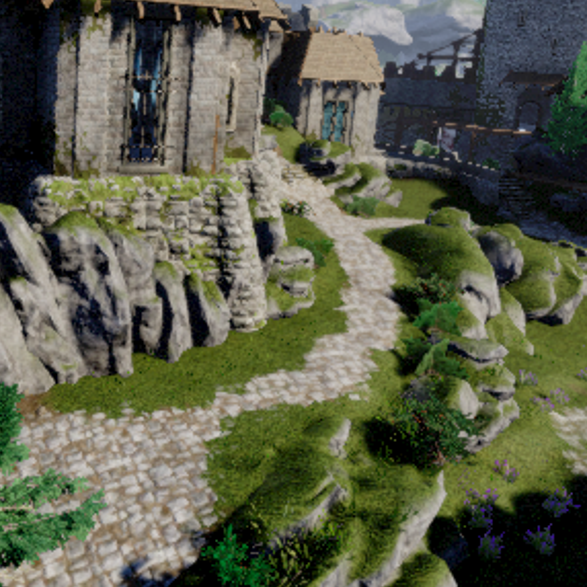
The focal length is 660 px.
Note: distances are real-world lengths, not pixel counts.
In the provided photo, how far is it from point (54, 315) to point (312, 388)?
25.8 ft

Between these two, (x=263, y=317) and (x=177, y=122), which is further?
(x=263, y=317)

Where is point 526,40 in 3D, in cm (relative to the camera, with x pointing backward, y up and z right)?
(-6502, 2468, 2219)

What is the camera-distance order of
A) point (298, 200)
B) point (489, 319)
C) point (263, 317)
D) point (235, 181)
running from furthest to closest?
point (298, 200), point (489, 319), point (263, 317), point (235, 181)

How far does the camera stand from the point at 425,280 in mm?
27367

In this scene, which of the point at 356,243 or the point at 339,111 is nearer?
the point at 356,243

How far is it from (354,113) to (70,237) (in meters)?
32.2

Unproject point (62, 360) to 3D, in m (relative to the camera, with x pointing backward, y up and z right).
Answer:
(-18.56, -1.89, -6.59)

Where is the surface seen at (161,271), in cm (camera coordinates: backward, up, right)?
(-2107, 71, -429)

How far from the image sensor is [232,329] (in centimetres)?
2308

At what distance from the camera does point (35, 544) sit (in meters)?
9.71

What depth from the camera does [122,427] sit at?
686 inches

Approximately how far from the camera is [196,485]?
15913 millimetres

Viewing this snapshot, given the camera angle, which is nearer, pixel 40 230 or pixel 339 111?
pixel 40 230

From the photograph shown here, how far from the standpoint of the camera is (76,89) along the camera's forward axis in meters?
18.5

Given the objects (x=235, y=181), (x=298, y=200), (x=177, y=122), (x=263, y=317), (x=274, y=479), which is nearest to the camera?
(x=274, y=479)

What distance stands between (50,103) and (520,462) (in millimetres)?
17956

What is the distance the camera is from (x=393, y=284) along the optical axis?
29.0 metres

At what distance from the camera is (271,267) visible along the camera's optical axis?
1027 inches

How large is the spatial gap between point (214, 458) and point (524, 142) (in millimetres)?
42851

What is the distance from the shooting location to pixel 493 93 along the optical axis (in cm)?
6723

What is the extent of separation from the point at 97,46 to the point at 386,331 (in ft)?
46.7

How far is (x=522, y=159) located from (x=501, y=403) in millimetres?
32576
